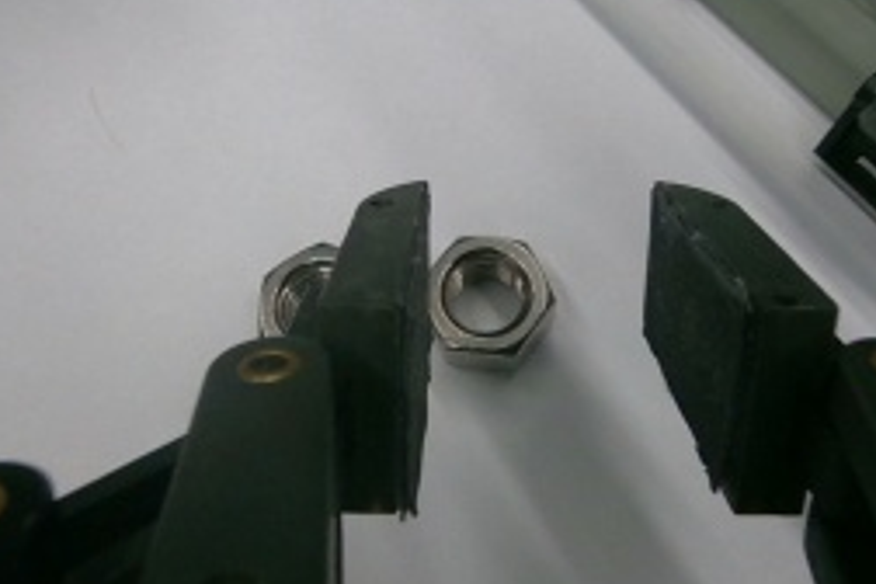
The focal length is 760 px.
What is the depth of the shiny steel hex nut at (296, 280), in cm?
11.7
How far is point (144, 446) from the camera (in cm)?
13.2
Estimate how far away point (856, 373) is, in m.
0.07
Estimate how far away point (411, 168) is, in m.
0.15
